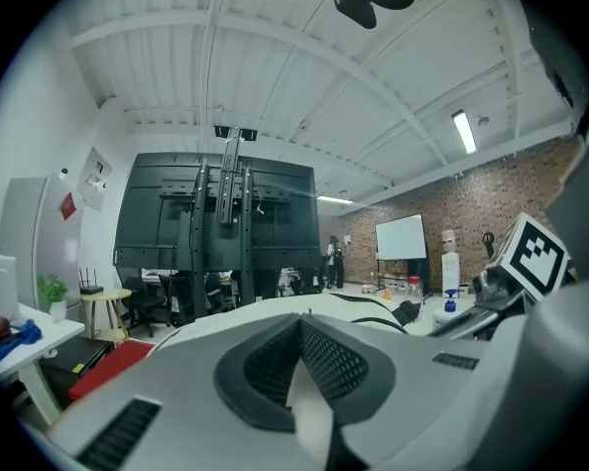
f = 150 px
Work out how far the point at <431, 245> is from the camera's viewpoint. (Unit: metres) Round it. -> 2.9
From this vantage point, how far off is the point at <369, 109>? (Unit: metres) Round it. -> 1.7
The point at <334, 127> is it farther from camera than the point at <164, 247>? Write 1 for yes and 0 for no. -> 1
